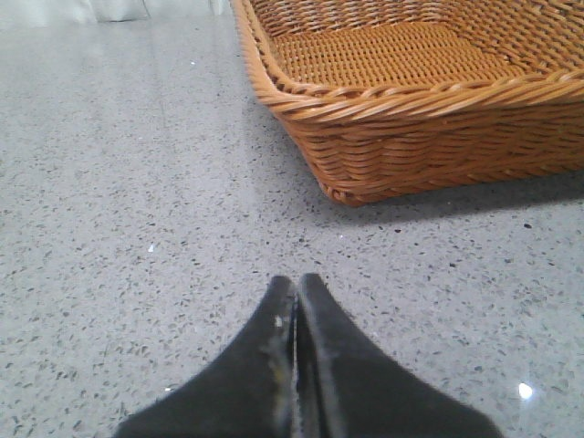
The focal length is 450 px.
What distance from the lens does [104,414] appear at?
141 mm

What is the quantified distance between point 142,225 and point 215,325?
0.252 ft

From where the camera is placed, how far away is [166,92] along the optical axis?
368mm

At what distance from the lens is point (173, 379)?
0.493ft

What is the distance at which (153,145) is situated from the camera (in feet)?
0.95

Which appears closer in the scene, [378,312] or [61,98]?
[378,312]

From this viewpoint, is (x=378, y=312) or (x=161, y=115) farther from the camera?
(x=161, y=115)

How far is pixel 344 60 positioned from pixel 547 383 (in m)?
0.29

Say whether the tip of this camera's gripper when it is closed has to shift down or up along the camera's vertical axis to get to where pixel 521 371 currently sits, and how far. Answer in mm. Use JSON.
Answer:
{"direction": "down", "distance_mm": 22}

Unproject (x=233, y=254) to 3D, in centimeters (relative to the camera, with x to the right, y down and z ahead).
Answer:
(-2.7, 2.4, 20.0)

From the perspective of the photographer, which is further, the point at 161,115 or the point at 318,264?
the point at 161,115

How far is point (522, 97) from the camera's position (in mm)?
169

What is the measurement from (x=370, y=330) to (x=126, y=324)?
0.09m

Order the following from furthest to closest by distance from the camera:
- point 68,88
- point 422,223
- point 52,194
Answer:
point 68,88 > point 52,194 > point 422,223

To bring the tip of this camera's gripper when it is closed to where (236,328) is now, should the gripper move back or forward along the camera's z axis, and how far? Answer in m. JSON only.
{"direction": "forward", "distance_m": 0.050}

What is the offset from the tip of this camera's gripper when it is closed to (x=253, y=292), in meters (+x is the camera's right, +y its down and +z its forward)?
(-0.015, 0.004, 0.065)

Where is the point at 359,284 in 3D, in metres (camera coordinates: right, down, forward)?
(0.027, 0.034, 0.182)

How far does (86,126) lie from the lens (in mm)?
319

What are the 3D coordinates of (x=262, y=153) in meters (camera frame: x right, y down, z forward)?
(-0.019, -0.029, 0.275)

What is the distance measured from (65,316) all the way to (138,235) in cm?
5.0

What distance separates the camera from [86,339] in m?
0.17

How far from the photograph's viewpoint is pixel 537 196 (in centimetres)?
22.5

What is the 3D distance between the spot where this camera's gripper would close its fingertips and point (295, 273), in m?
0.07

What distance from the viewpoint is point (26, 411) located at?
0.14 metres

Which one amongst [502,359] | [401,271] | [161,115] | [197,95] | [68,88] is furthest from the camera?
[68,88]

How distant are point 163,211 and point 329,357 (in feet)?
0.57

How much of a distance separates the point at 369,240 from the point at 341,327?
0.12 m
